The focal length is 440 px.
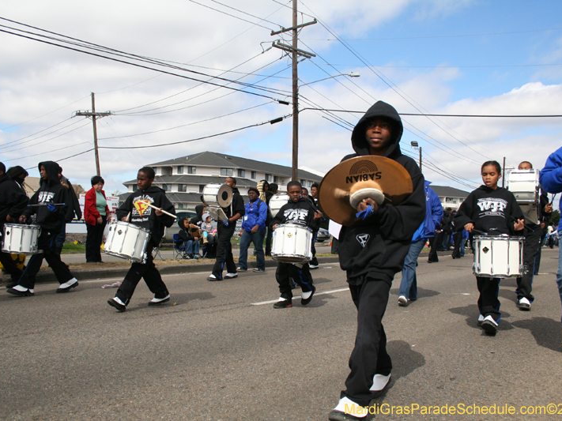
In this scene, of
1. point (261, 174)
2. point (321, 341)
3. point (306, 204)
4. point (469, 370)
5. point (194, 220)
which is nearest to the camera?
point (469, 370)

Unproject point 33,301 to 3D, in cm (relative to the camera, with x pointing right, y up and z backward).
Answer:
(-379, -139, -671)

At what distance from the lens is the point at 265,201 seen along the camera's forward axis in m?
13.9

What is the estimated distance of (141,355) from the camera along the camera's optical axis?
4.16 meters

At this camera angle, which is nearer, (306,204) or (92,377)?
(92,377)

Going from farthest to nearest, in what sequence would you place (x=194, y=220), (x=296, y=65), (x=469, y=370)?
1. (x=296, y=65)
2. (x=194, y=220)
3. (x=469, y=370)

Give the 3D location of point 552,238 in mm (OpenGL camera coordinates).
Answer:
(23791, -2490, -38472)

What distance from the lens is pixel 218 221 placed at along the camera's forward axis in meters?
10.1

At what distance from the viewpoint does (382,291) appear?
2963 millimetres

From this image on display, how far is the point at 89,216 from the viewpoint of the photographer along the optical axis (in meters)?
10.4

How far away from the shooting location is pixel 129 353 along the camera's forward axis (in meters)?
4.23

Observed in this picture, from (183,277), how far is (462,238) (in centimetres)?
1367

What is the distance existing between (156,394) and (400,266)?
201 centimetres

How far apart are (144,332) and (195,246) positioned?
9170 mm

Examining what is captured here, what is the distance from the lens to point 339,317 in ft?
19.7

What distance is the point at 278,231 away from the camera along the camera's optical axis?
6.52 m

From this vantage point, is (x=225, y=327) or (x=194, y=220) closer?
(x=225, y=327)

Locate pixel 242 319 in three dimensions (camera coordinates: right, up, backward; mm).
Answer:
(-507, -1426, -5737)

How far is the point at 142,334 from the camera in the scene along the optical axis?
16.1ft

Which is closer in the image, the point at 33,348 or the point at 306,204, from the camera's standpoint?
the point at 33,348

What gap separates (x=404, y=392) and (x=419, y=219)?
1.36 m

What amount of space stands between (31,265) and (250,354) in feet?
15.9

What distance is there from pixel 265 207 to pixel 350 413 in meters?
8.33
